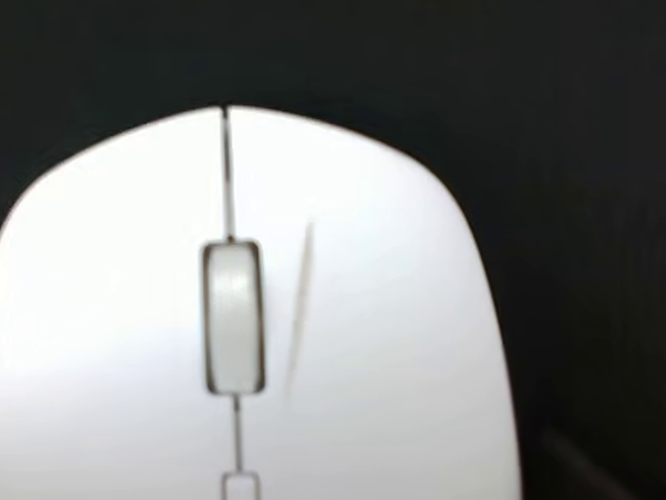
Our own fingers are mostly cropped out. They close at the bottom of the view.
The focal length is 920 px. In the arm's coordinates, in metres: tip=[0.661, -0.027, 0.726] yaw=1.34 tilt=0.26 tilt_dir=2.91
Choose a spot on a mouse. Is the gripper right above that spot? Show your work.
Mouse: pixel (239, 367)
Going straight down, the gripper lands at: (240, 488)
Gap right in the picture ≈ 0.000 m
Gap up in the picture ≈ 0.023 m
Picture right, in the arm's axes = (cos(yaw), sin(yaw)) = (cos(1.34), sin(1.34)) = (0.229, 0.973)
Picture up, in the arm's axes = (-sin(yaw), cos(yaw)) = (-0.973, 0.229)
Move = gap right × picture right + gap up × picture up = 0.000 × (0.229, 0.973) + 0.023 × (-0.973, 0.229) = (-0.022, 0.005) m
Goal = tip + move = (0.661, -0.027) + (-0.022, 0.005) = (0.639, -0.022) m
Distance to move = √((-0.022)² + 0.005²) = 0.023 m
Lined up (within 0.02 m)? 0.023 ≥ 0.02, so no
